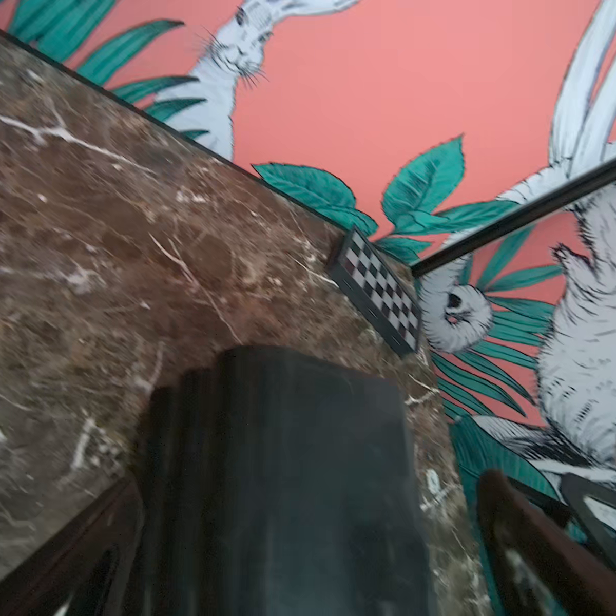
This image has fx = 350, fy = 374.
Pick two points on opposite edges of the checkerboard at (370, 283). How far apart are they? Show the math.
Real span ≈ 25.1 cm
Opposite edges: (338, 246), (417, 338)
Span in the image = √((417 − 338)² + (338 − 246)²) = 121 px
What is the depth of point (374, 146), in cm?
60.5
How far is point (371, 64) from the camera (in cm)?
48.6
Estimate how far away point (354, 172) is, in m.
0.652
